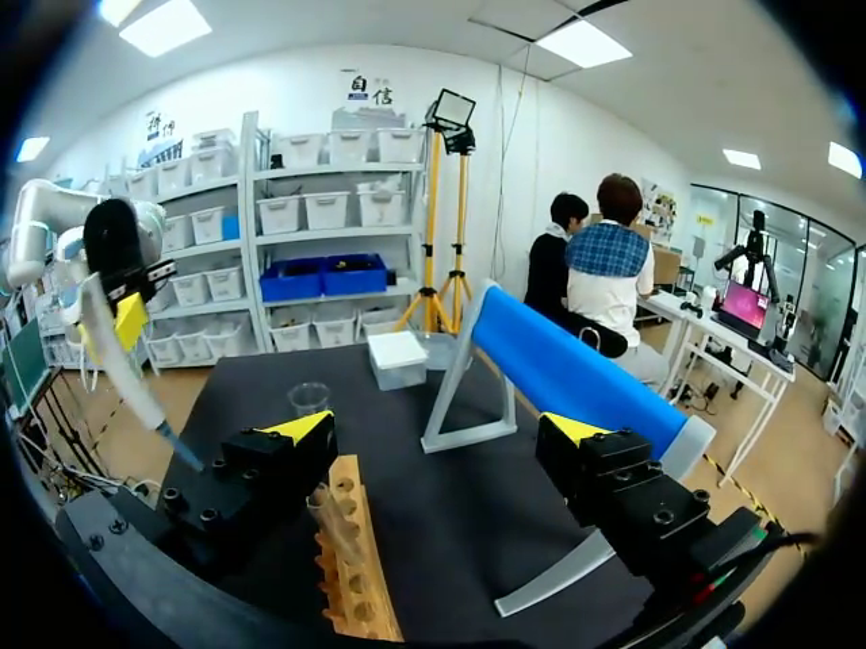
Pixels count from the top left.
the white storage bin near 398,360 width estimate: 11.1 centimeters
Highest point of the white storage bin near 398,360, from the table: 6.8 centimeters
